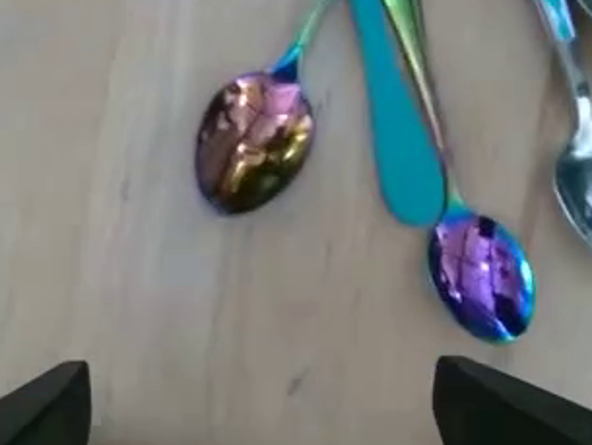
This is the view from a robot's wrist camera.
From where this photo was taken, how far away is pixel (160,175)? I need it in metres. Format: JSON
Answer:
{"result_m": 0.204}
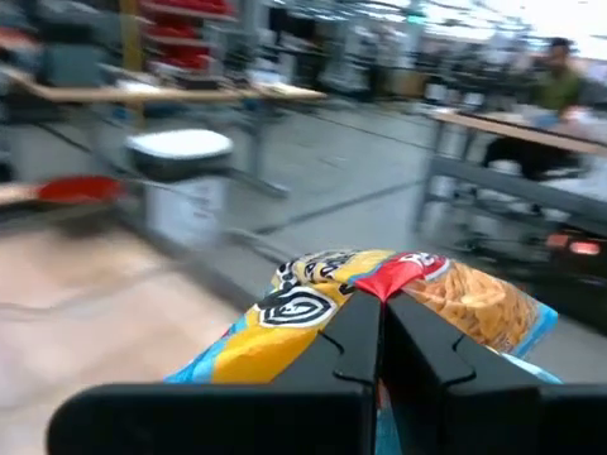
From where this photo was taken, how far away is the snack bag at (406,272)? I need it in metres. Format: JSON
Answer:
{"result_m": 0.106}
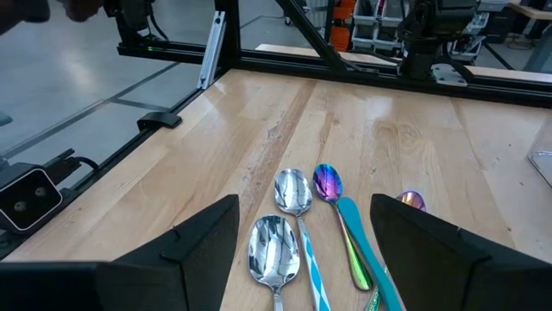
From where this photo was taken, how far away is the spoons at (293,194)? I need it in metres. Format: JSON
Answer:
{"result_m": 0.269}
